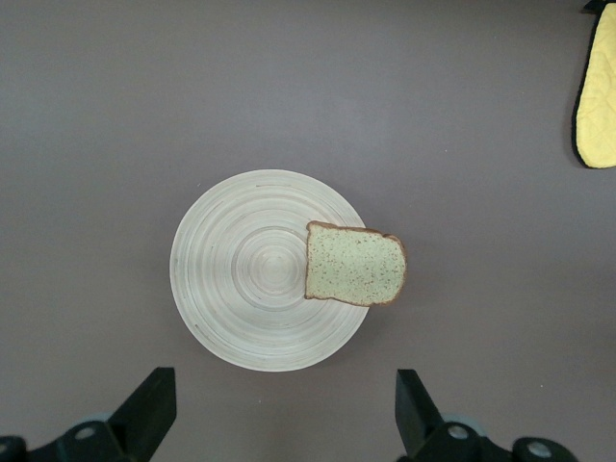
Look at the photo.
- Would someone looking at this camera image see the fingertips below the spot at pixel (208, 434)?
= no
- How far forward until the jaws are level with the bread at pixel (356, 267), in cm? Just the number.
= 35.8
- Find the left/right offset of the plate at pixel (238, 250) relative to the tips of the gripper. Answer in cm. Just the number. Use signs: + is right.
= -10.0
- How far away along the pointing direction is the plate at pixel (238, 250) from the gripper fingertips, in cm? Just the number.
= 39.9
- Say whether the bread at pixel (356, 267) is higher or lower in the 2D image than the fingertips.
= higher
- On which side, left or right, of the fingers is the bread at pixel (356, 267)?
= right
